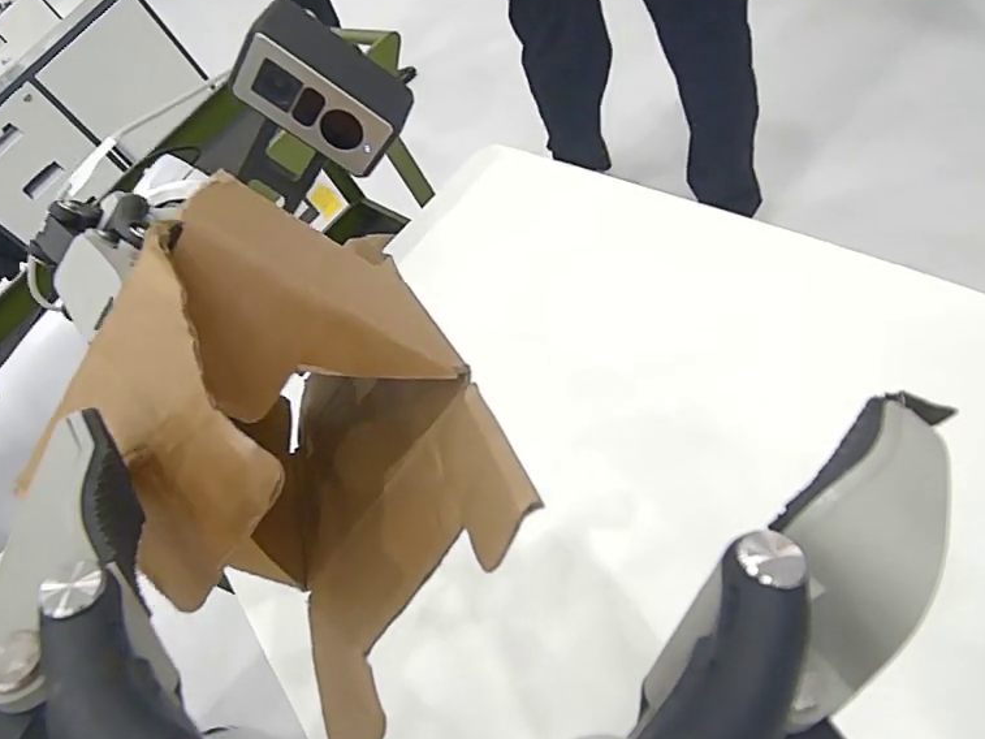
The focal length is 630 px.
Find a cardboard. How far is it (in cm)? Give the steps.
Location: (238, 298)
Opposite edges: (130, 277), (427, 576)
Span in the image = sqrt((427 - 130)^2 + (576 - 277)^2) = 421 px
Actual span: about 9.5 cm
Depth = focal length * actual span / span in the image = 630 * 9.5 / 421 = 14.2 cm
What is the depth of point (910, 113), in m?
1.243
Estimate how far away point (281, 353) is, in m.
0.151
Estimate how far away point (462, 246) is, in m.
0.747
